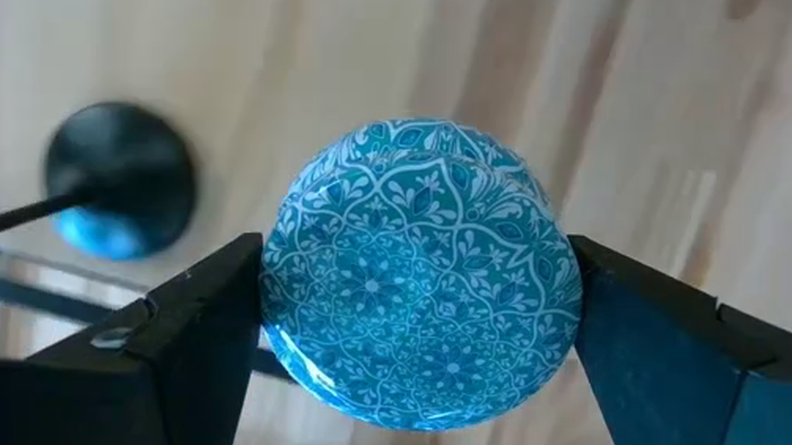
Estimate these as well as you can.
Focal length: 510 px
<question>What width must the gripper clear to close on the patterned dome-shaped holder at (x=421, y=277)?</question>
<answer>around 5.9 cm</answer>
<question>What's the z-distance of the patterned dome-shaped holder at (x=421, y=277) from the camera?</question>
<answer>around 9.2 cm</answer>
